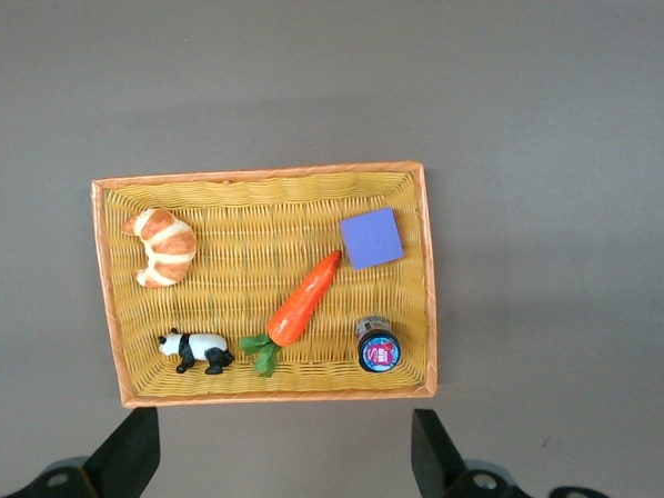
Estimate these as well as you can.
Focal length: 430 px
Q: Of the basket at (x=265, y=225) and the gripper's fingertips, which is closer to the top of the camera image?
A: the basket at (x=265, y=225)
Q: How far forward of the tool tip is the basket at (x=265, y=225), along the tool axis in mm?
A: 412
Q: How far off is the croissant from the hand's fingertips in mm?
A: 406
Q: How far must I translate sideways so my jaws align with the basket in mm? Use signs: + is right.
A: -51
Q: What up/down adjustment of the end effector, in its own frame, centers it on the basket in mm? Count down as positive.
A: -87
